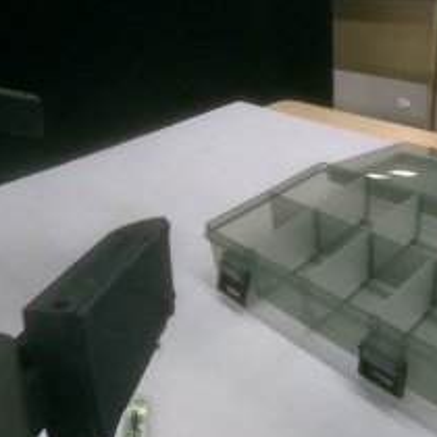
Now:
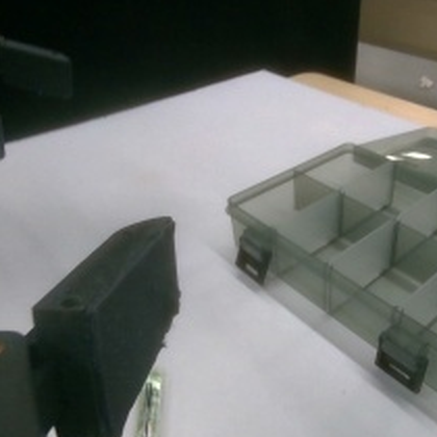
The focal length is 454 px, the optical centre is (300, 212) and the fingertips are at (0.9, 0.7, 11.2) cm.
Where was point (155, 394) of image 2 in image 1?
[141, 421]
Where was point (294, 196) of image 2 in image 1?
[271, 217]
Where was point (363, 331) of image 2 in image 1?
[345, 342]
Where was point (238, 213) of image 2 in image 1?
[216, 237]
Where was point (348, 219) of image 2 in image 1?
[326, 235]
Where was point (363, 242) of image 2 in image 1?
[338, 255]
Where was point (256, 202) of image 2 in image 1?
[234, 226]
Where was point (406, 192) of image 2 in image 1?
[380, 205]
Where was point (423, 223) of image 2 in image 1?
[399, 233]
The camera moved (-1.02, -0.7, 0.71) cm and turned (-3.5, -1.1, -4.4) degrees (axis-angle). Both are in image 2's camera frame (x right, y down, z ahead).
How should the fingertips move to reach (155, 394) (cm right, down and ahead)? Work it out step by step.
Match in image 1: (141, 421)
Lens distortion: small
Without the rotation = (141, 421) rotated by (3.5, 1.1, 4.4) degrees = (141, 375)
Disparity in y = 375 - 394 = -19 px
Pixels from centre = 375 - 212 = 163 px
Depth = (focal length * move down - pixels from centre * move ahead) / disparity = (454 * (-0.7) - 163 * 0.71) / (-19) = (-317.8 - 115.73) / (-19) = -433.53 / (-19) = 22.8 cm
Right of the camera = (x - centre x) * depth / focal length = (155 - 300) * 22.8 / 454 = -7.3 cm
Down from the camera = (y - centre y) * depth / focal length = (394 - 212) * 22.8 / 454 = 9.1 cm
From the fingertips = (right, down, depth) - fingertips = (-7.3, 9.1, 22.8) - (0.9, 0.7, 11.2) = (-8.2, 8.4, 11.6) cm
Between the fingers? no
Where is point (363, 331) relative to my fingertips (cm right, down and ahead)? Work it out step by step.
Match in image 1: (345, 342)
Lens distortion: small
Without the rotation = (345, 342) rotated by (3.5, 1.1, 4.4) degrees = (344, 316)
Disparity in x = 344 - 363 = -19 px
Pixels from centre = 344 - 300 = 44 px
Depth = (focal length * move right - pixels from centre * move ahead) / disparity = (454 * (-1.02) - 44 * 0.71) / (-19) = (-463.08 - 31.24) / (-19) = -494.32 / (-19) = 26.0 cm
Right of the camera = (x - centre x) * depth / focal length = (363 - 300) * 26.0 / 454 = 3.6 cm
Down from the camera = (y - centre y) * depth / focal length = (331 - 212) * 26.0 / 454 = 6.8 cm
From the fingertips = (right, down, depth) - fingertips = (3.6, 6.8, 26.0) - (0.9, 0.7, 11.2) = (2.7, 6.1, 14.8) cm
Between the fingers? no
